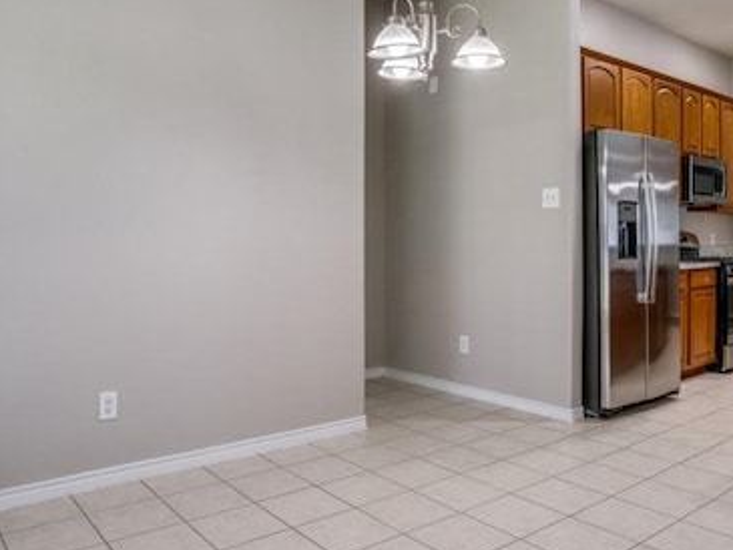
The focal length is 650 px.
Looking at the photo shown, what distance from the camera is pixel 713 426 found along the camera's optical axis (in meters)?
3.88

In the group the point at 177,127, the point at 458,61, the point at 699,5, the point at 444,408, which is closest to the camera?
the point at 458,61

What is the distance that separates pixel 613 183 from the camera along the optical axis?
157 inches

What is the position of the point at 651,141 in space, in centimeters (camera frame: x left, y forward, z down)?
(-190, 427, -89)

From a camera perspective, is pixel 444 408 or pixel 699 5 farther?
pixel 699 5

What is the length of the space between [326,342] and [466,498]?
1.24 metres

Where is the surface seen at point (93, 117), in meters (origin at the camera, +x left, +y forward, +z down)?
(1.20, 2.88, -0.70)

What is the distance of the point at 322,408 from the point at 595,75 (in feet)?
9.39

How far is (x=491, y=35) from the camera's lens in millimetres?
4330

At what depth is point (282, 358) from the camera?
139 inches

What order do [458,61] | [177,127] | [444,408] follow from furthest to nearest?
[444,408], [177,127], [458,61]

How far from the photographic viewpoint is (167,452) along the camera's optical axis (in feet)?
10.4

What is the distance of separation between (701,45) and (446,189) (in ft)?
11.7

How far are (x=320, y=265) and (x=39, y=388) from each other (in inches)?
59.0

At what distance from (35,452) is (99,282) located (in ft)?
2.48

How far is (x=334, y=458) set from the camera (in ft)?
11.1

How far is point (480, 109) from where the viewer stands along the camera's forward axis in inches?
173

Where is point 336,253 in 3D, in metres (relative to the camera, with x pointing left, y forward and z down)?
(0.17, 3.72, -0.12)

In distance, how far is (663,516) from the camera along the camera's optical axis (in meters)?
2.64

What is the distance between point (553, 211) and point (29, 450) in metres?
3.05

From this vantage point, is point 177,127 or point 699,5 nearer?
point 177,127

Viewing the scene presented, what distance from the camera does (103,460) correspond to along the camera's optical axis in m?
3.00

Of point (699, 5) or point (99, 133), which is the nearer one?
point (99, 133)
